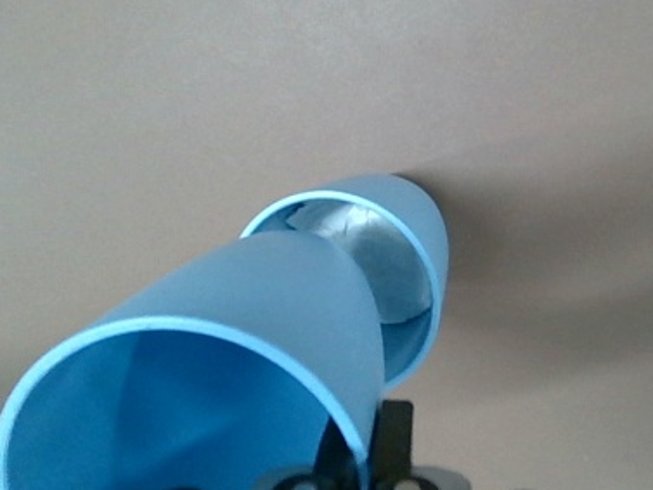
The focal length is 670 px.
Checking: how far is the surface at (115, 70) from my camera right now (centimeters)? approx. 36.4 cm
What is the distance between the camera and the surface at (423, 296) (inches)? approx. 12.3 in
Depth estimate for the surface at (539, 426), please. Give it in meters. approx. 0.345 m
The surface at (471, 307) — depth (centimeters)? approx. 33.9 cm
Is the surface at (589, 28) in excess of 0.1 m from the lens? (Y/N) Y
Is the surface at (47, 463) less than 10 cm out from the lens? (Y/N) N
